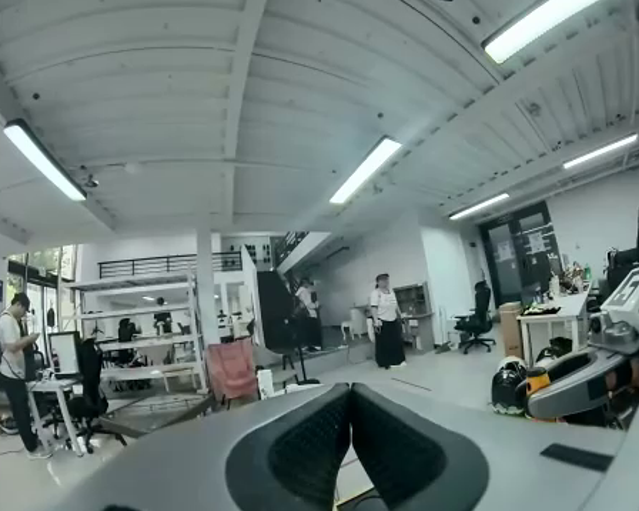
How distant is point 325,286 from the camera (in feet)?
20.990

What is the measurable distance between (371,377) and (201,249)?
10.964ft

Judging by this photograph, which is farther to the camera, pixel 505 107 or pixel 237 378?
pixel 237 378

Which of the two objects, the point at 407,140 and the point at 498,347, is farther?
the point at 498,347

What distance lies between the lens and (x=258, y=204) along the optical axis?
11.364 ft

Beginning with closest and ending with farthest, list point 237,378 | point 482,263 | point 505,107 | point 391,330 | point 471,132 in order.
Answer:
point 505,107 → point 471,132 → point 237,378 → point 391,330 → point 482,263

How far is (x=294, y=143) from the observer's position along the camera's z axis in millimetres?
2231

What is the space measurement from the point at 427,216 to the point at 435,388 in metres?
3.274

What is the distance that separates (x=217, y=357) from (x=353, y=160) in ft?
10.480

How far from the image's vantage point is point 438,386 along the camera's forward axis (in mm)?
2147

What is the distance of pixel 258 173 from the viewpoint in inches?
105.42

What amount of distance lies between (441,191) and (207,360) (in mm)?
4786

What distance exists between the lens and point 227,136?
5.795 ft

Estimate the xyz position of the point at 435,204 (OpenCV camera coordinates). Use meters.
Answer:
(2.375, -1.098, 4.077)

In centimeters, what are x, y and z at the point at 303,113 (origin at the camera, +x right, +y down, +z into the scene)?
(-17.7, -131.2, 185.5)

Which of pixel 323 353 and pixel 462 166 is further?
pixel 323 353

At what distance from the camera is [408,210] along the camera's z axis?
4.126 m

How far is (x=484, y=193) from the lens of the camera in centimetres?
334.7

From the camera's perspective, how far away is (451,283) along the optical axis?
157.32 inches

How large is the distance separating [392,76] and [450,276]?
12.595 ft

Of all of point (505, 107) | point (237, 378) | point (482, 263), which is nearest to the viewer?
point (505, 107)

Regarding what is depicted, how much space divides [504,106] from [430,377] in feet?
11.202

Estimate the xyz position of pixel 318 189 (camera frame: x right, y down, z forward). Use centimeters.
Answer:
(-2.1, -98.9, 319.6)
